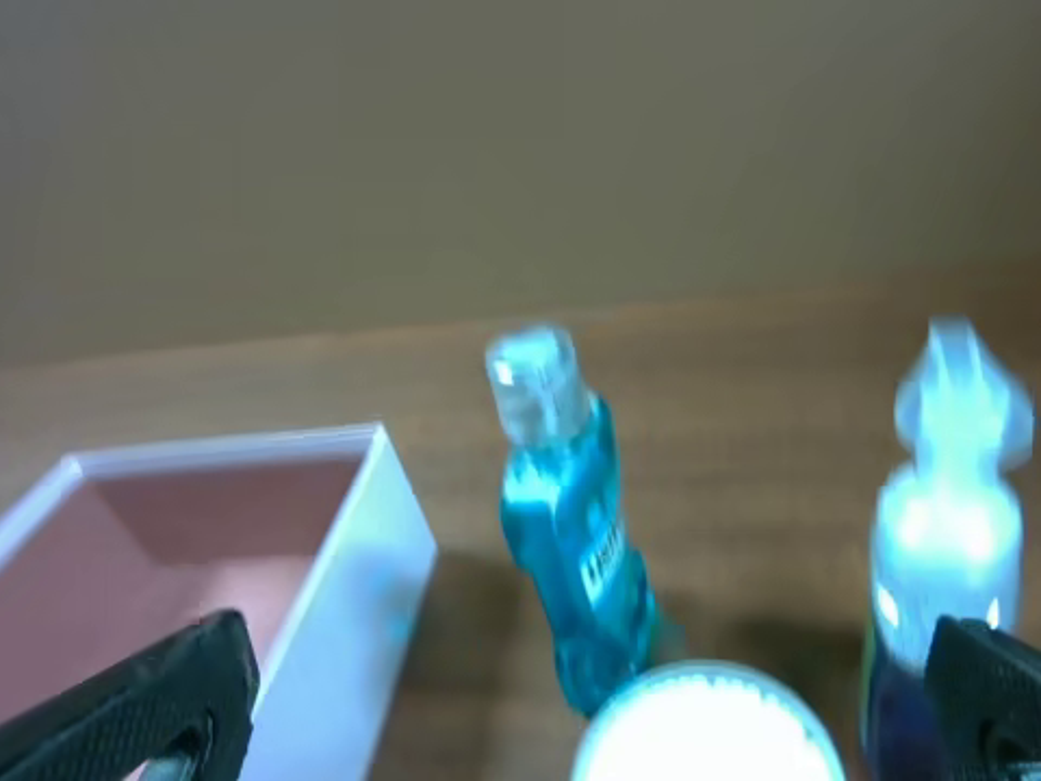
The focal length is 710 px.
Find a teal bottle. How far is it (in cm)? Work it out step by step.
Pixel: (580, 560)
Opposite edges: (504, 535), (618, 508)
Apparent size = sqrt((618 - 504)^2 + (535 - 508)^2) = 117 px
True size ≈ 4.4 cm
Distance = focal length * true size / apparent size = 710 * 4.4 / 117 = 26.7 cm
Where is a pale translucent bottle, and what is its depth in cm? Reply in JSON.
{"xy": [946, 534], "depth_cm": 19.8}
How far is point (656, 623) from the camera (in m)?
0.33
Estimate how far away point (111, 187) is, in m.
0.60
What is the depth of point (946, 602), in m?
0.20
